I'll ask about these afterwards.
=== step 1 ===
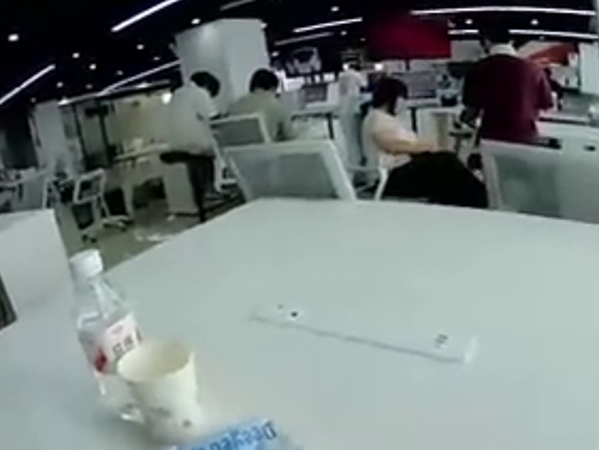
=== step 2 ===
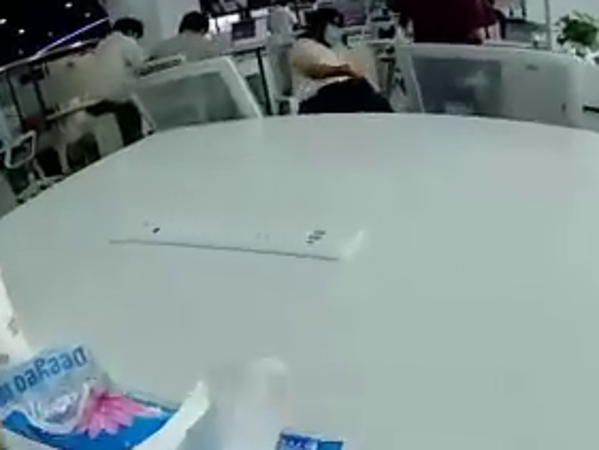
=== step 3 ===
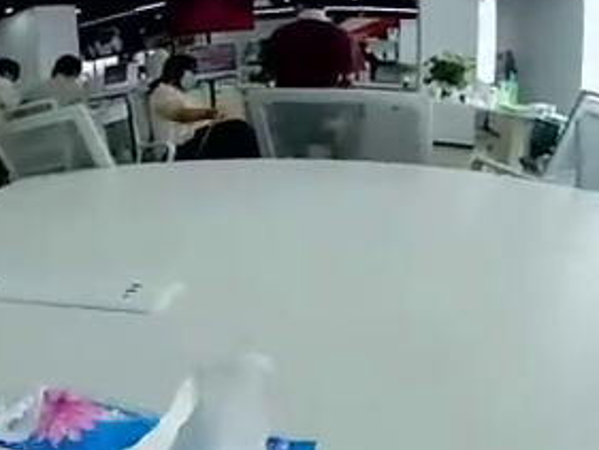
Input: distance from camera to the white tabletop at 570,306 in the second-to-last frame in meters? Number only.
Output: 0.291
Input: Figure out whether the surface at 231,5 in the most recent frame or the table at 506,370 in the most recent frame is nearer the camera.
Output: table at 506,370 in the most recent frame
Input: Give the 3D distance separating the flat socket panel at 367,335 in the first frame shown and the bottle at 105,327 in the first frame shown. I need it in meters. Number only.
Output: 0.304
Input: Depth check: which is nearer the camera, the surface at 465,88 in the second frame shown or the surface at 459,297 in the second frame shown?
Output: surface at 459,297 in the second frame shown
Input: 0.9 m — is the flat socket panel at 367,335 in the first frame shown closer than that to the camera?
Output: Yes.
